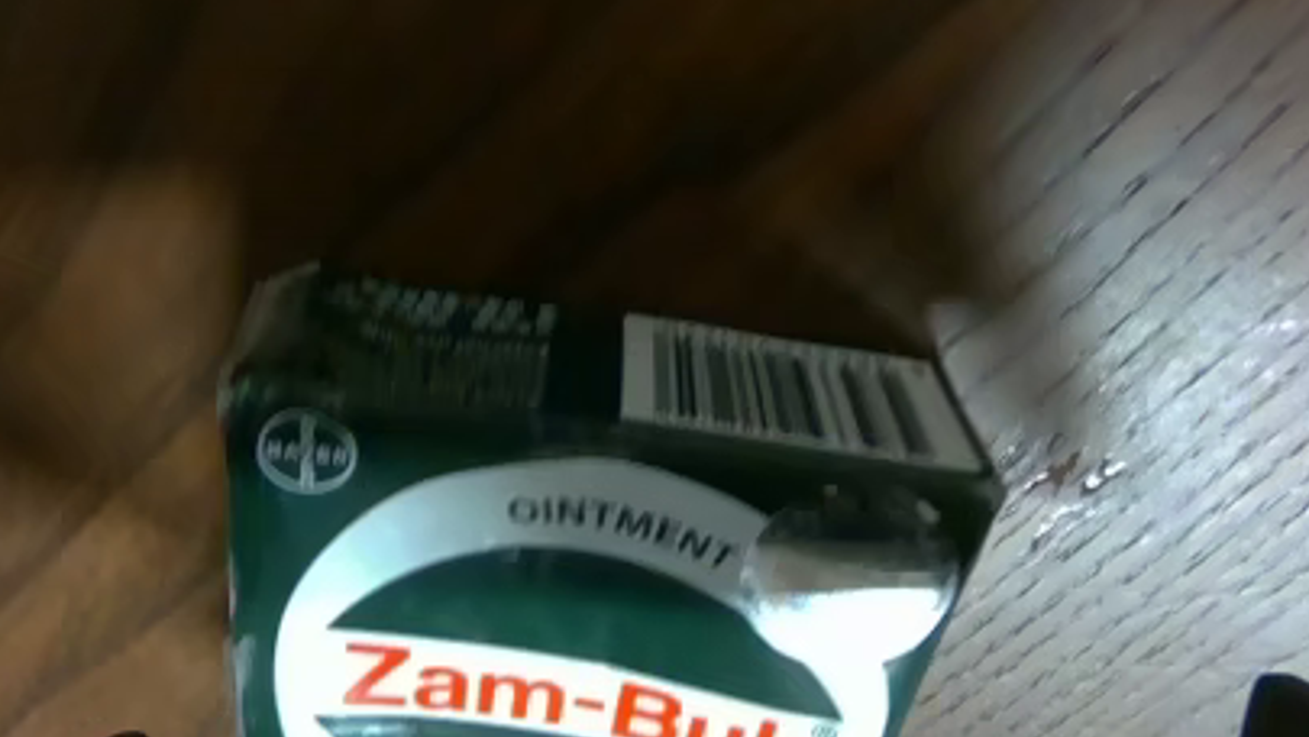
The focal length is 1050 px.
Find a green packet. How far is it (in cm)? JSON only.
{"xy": [606, 528], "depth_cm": 8.5}
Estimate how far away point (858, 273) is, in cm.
10.1
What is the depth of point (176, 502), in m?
0.115
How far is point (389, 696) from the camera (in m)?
0.093
